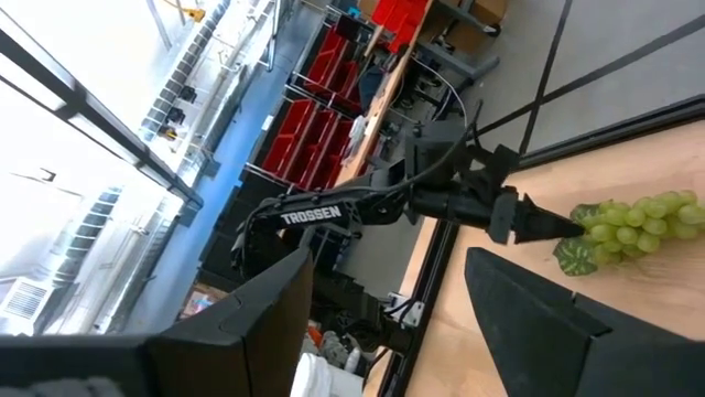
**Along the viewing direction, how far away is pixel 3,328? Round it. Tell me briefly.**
I'd say 317 centimeters.

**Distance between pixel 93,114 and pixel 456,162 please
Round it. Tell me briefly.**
Around 225 centimeters.

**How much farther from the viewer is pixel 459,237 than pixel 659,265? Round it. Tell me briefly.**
Pixel 459,237 is 38 centimeters farther back.

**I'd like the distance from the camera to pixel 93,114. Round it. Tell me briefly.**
About 197 centimeters from the camera.

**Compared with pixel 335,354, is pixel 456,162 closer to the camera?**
Yes.

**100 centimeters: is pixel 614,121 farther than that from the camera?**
Yes.

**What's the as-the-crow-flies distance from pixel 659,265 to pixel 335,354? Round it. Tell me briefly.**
Just about 273 centimeters.

